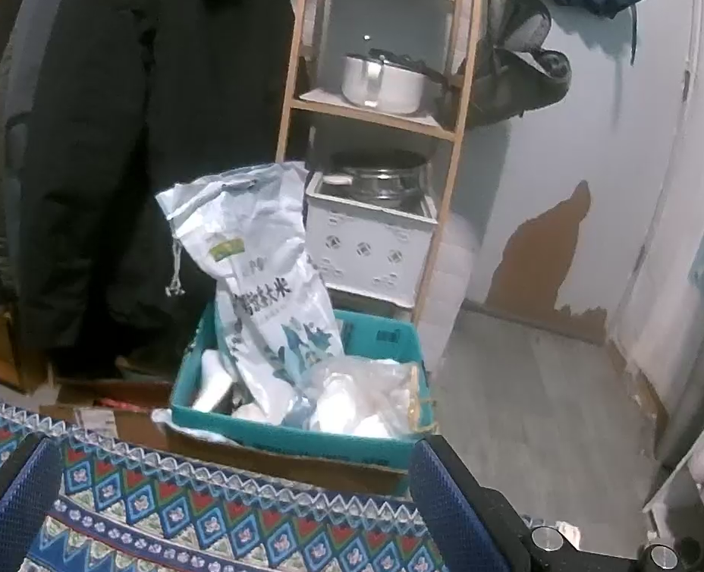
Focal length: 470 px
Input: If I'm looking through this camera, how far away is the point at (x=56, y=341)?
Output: roughly 61.8 centimetres
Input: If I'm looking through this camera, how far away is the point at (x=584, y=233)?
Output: roughly 157.3 centimetres
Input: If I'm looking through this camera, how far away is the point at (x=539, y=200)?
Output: roughly 154.0 centimetres
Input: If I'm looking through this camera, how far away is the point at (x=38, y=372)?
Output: roughly 88.8 centimetres
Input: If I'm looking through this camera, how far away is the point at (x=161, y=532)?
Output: roughly 37.3 centimetres
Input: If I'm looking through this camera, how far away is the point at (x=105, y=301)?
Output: roughly 70.3 centimetres
